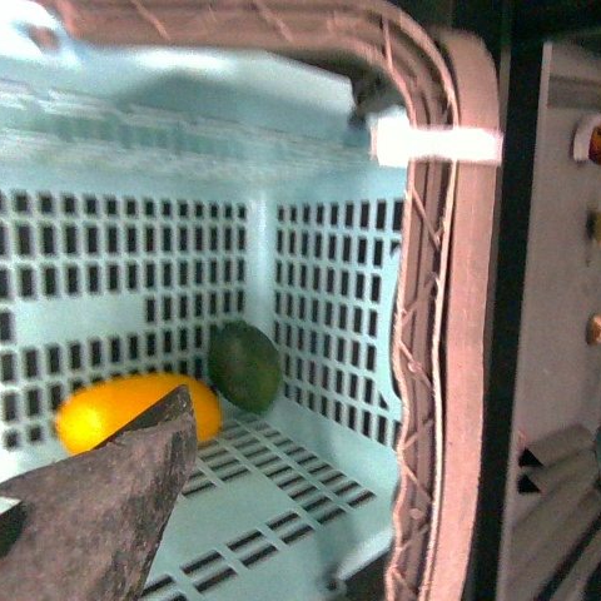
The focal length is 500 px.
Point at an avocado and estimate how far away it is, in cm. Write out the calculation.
Pixel: (243, 366)
Edge pixels: (244, 321), (244, 410)
Apparent span = 410 - 321 = 89 px
True span ≈ 7.5 cm
Depth = focal length × true span / apparent span = 500 × 7.5 / 89 = 42.1 cm
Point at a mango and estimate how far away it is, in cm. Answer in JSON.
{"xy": [107, 407], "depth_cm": 34.5}
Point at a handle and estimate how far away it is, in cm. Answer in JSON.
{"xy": [456, 313], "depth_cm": 14.0}
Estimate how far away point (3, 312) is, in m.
0.32
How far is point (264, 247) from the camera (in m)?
0.44
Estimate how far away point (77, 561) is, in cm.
6.9
